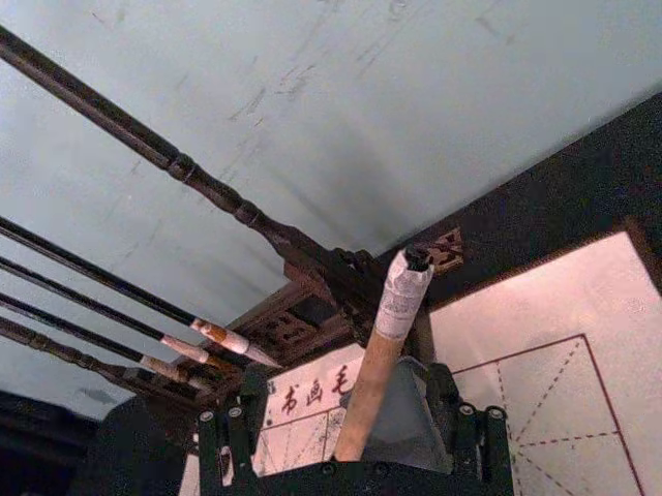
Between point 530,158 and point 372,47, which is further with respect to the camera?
point 530,158

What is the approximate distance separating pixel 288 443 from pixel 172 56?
1.050 feet

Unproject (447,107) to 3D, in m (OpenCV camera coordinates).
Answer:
(0.084, -0.100, 0.288)

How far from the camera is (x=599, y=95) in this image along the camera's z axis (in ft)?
0.889

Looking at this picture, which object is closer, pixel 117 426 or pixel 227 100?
pixel 227 100

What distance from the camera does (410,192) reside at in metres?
0.348

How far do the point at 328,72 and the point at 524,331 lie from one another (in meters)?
0.208

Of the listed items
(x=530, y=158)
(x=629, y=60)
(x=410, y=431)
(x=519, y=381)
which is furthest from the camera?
(x=530, y=158)

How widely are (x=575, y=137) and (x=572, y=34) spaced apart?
3.02 inches

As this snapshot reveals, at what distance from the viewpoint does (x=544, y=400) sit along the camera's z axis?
21.2 centimetres

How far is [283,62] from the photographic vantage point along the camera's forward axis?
0.274 meters

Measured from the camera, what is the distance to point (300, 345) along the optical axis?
12.13 inches

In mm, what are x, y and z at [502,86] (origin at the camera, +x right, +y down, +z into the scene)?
(117, -109, 272)

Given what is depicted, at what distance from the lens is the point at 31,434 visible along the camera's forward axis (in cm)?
82.9

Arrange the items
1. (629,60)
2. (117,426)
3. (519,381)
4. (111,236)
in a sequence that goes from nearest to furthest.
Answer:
(519,381) < (629,60) < (111,236) < (117,426)

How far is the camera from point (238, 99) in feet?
0.972

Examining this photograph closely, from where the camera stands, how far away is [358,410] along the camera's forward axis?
17.3 centimetres

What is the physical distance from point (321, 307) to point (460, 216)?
141mm

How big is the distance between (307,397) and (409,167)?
0.718 ft

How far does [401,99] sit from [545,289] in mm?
158

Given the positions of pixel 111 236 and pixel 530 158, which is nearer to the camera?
pixel 530 158

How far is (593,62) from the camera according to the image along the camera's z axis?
0.256 metres

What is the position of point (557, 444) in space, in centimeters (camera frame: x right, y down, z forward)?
(11.2, 9.6, 19.7)
